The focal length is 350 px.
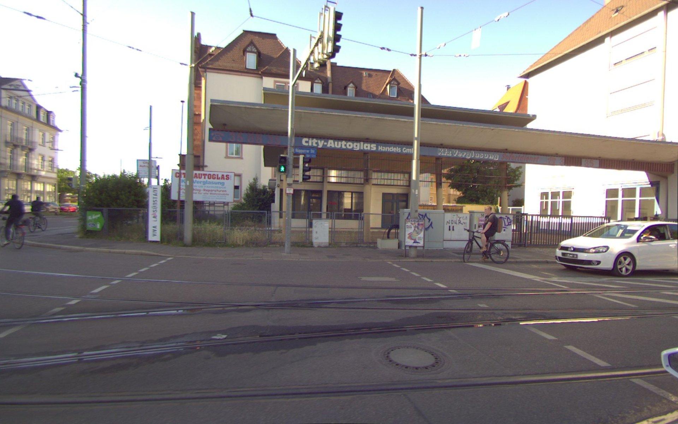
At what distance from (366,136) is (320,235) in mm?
4425

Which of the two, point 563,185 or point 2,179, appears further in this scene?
point 2,179

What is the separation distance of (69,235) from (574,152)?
2200cm

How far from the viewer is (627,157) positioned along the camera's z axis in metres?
17.4

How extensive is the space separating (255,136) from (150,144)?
48.2 ft

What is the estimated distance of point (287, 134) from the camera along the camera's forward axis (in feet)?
45.2

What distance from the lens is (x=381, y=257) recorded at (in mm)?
10353

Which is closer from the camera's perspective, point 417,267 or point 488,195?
point 417,267

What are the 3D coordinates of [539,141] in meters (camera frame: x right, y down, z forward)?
(8.96, -3.19, 15.72)

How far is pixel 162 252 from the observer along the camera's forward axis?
1012cm

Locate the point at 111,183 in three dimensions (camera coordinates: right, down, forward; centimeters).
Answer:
(-973, -128, 1469)

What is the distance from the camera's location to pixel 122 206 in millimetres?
14757

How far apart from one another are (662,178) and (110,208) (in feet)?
89.5

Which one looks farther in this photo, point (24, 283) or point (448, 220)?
point (448, 220)

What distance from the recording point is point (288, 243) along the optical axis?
11.6 metres

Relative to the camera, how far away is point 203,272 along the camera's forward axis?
285 inches

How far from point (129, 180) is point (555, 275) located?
16.4 m

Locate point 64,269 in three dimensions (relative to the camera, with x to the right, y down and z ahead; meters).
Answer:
(-5.60, 1.06, 7.03)

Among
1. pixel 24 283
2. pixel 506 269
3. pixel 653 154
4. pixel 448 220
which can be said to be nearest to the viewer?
pixel 24 283

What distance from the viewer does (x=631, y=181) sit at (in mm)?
20275

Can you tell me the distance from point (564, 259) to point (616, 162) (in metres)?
11.2

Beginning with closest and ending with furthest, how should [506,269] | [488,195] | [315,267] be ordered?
[315,267] → [506,269] → [488,195]

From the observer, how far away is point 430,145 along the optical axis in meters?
15.1
